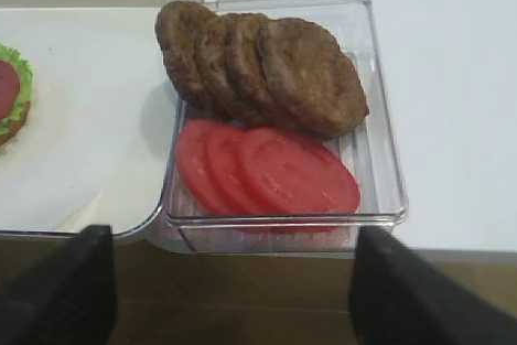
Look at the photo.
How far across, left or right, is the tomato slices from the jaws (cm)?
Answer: Right by 1.9 centimeters.
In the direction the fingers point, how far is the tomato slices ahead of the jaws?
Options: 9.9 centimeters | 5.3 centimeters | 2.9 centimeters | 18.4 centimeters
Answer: 18.4 centimeters
